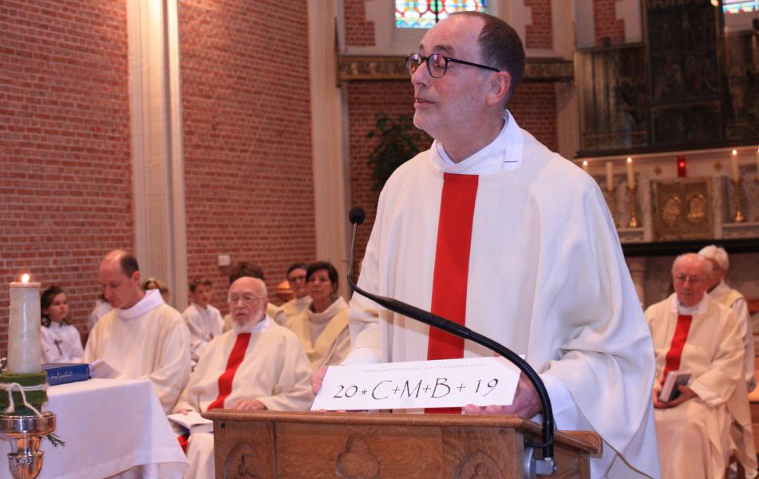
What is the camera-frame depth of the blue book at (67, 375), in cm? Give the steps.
Edge pixels: (45, 375), (91, 371)
True size across the view ~ 20.5 cm
Apparent size = sqrt((91 - 45)**2 + (375 - 371)**2) = 46 px
Focal length ~ 900 px
Depth = focal length * true size / apparent size = 900 * 20.5 / 46 = 401.1 cm
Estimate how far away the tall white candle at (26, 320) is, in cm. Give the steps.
Edge pixels: (27, 280), (23, 373)
True size across the view ~ 28.5 cm
Apparent size = sqrt((27 - 23)**2 + (373 - 280)**2) = 93 px
Depth = focal length * true size / apparent size = 900 * 28.5 / 93 = 275.8 cm
